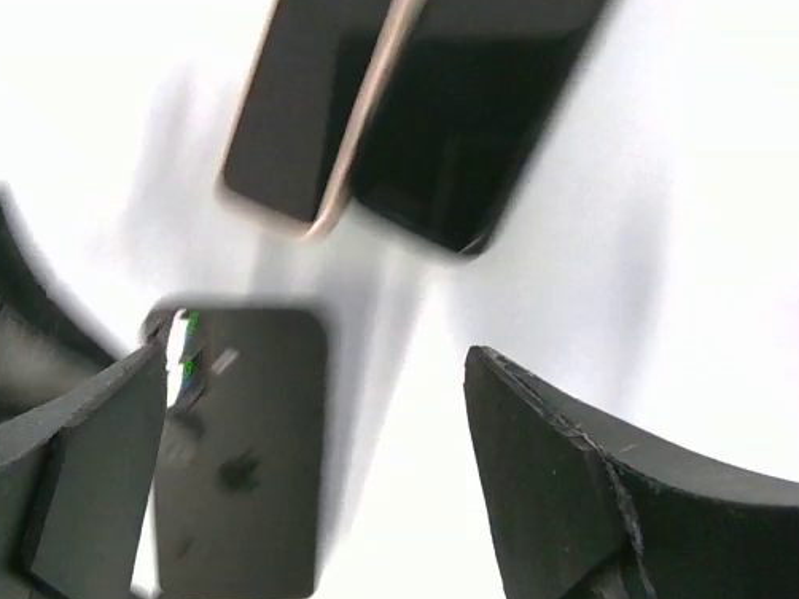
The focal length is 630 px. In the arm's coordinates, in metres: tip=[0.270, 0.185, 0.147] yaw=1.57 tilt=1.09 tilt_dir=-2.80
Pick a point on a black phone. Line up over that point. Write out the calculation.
Black phone: pixel (241, 453)
Spot straight below the gripper: (492, 355)
Offset right in the image ≈ -0.077 m
Offset up in the image ≈ -0.037 m
Image right, in the arm's axes = (cos(yaw), sin(yaw)) = (cos(1.57), sin(1.57)) = (0.001, 1.000)
Image up, in the arm's axes = (-sin(yaw), cos(yaw)) = (-1.000, 0.001)
Move = offset right * image right + offset up * image up = -0.077 * (0.001, 1.000) + (-0.037) * (-1.000, 0.001) = (0.037, -0.077) m
Goal = tip + move = (0.270, 0.185) + (0.037, -0.077) = (0.307, 0.108) m
Length of the move = sqrt(0.037^2 + (-0.077)^2) = 0.085 m
Lined up before the move (within 0.02 m)? 0.085 >= 0.02, so no
